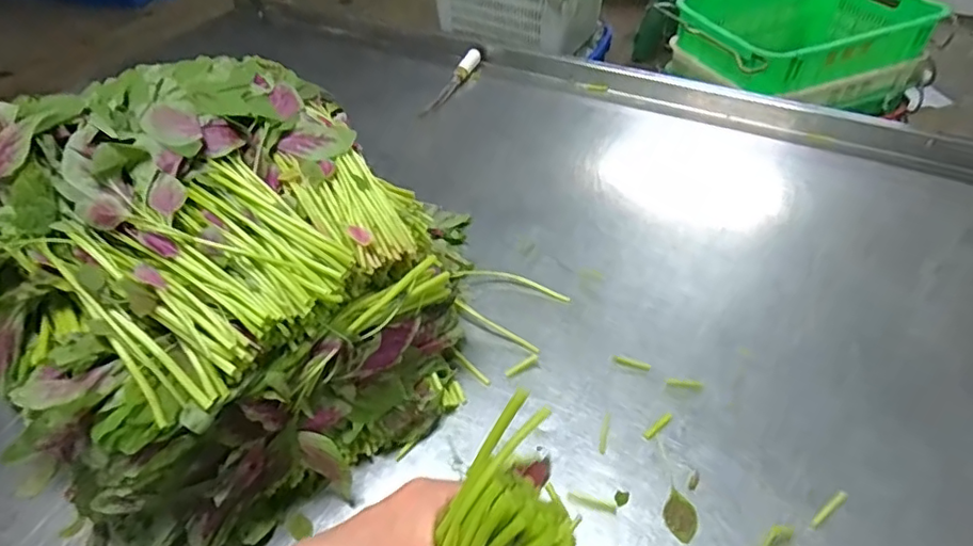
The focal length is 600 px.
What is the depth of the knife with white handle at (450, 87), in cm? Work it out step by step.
Opposite edges: (476, 46), (422, 117)
Physical size ≈ 15.5 cm
Size in the image = √((476 - 422)² + (117 - 46)²) = 89 px
Distance from the camera = focal length × physical size / size in the image = 600 × 15.5 / 89 = 104.5 cm
